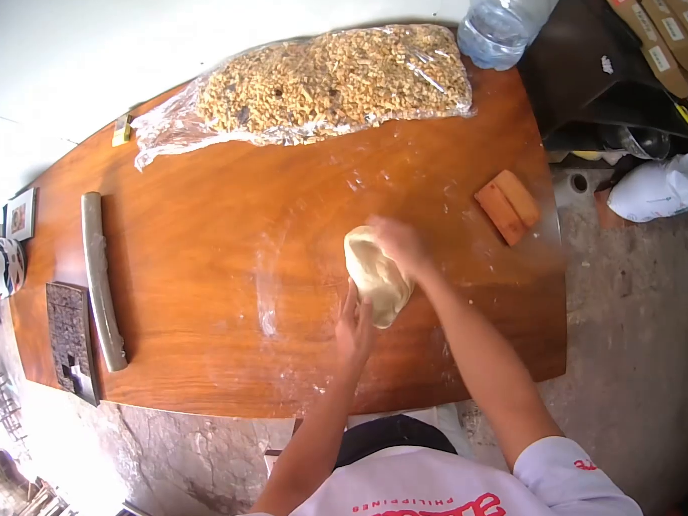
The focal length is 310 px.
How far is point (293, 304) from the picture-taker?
644 millimetres

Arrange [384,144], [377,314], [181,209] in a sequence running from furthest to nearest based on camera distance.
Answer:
[181,209] > [384,144] > [377,314]

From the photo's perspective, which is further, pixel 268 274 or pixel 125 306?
pixel 125 306

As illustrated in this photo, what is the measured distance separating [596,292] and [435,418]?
1398mm

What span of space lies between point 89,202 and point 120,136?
21.5 centimetres

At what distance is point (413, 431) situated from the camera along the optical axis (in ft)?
1.614

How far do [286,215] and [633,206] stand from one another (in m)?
1.708

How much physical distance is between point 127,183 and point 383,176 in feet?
2.314

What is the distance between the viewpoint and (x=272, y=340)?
0.654 m

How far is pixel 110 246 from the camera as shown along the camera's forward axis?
0.723m

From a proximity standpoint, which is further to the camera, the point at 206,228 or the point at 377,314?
the point at 206,228

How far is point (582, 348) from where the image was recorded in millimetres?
1279

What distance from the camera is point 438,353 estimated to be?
608 mm

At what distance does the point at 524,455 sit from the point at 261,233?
611mm

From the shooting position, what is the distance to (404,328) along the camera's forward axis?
619 millimetres

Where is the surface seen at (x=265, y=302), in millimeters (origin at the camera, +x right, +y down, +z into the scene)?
(-171, 95, 653)

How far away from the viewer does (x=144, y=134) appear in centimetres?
68.6

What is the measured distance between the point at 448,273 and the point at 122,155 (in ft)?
3.021

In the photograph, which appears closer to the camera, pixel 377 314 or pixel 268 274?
pixel 377 314

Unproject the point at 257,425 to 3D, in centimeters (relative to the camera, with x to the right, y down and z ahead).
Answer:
(-49.2, 93.0, 149.8)

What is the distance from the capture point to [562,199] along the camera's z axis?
116.4 centimetres

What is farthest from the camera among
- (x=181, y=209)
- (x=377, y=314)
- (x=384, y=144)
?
(x=181, y=209)

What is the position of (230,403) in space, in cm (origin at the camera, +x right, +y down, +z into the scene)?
(-28.8, 36.1, 67.4)
